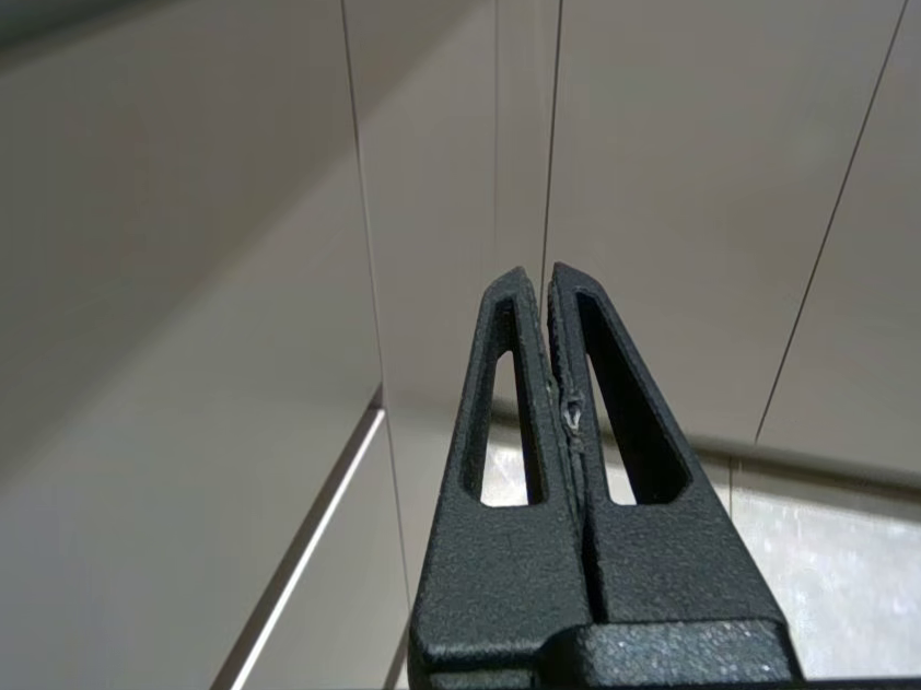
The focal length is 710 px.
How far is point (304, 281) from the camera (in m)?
0.421
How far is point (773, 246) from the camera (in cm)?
81.3
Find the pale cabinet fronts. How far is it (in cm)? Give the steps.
Location: (681, 145)
Opposite edges: (554, 92), (840, 189)
Apparent size = √((840 - 554)² + (189 - 92)²) = 302 px
True size ≈ 32.3 cm
Depth = focal length × true size / apparent size = 710 × 32.3 / 302 = 75.9 cm
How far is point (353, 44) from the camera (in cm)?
42.2
